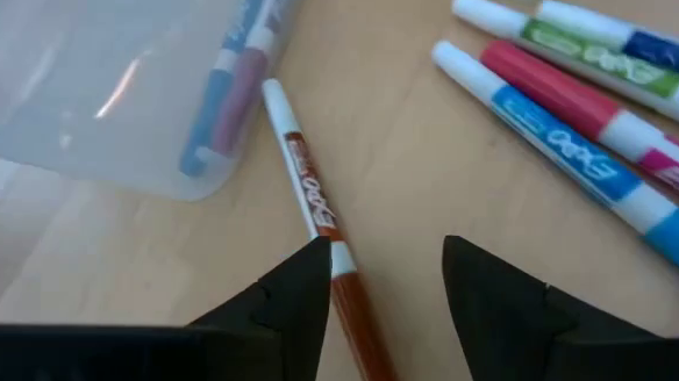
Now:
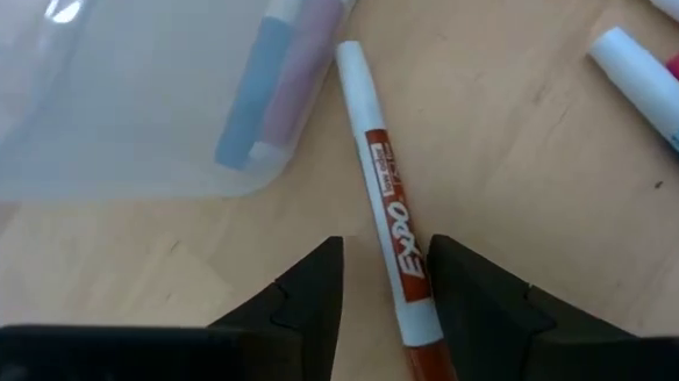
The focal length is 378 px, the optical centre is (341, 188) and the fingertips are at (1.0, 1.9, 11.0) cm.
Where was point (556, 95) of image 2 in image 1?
[416, 94]
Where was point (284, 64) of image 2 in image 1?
[226, 100]
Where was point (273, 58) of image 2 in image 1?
[218, 96]
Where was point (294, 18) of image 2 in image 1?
[233, 68]
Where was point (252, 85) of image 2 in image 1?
[203, 116]
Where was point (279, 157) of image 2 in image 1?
[226, 165]
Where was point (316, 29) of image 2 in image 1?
[248, 75]
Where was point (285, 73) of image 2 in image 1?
[226, 106]
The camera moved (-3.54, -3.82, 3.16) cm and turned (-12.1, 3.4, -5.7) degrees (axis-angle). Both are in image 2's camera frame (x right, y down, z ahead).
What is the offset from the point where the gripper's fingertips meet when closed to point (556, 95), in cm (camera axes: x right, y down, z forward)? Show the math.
Same point in image 1: (416, 94)
Lens distortion: small
With the camera's turn undone = (416, 94) rotated by (12.1, -3.4, 5.7) degrees = (411, 13)
Shift in x = 411 - 556 = -145 px
Pixels from centre = 411 - 341 = 70 px
Depth = (focal length * move right - pixels from centre * move ahead) / shift = (378 * (-3.54) - 70 * 3.16) / (-145) = (-1338.12 - 221.2) / (-145) = -1559.32 / (-145) = 10.8 cm
Right of the camera = (x - centre x) * depth / focal length = (556 - 341) * 10.8 / 378 = 6.1 cm
Down from the camera = (y - centre y) * depth / focal length = (95 - 188) * 10.8 / 378 = -2.7 cm
From the fingertips = (right, down, depth) - fingertips = (6.1, -2.7, 10.8) - (1.0, 1.9, 11.0) = (5.1, -4.6, -0.2) cm
Between the fingers? no
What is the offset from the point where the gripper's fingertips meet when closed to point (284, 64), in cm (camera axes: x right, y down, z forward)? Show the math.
Same point in image 1: (226, 100)
Lens distortion: small
With the camera's turn undone = (226, 100) rotated by (12.1, -3.4, 5.7) degrees = (205, -6)
Shift in x = 205 - 284 = -79 px
Pixels from centre = 205 - 341 = -136 px
Depth = (focal length * move right - pixels from centre * move ahead) / shift = (378 * (-3.54) - (-136) * 3.16) / (-79) = (-1338.12 - (-429.76)) / (-79) = -908.36 / (-79) = 11.5 cm
Right of the camera = (x - centre x) * depth / focal length = (284 - 341) * 11.5 / 378 = -1.7 cm
Down from the camera = (y - centre y) * depth / focal length = (64 - 188) * 11.5 / 378 = -3.8 cm
From the fingertips = (right, down, depth) - fingertips = (-1.7, -3.8, 11.5) - (1.0, 1.9, 11.0) = (-2.7, -5.7, 0.5) cm
Between the fingers? no
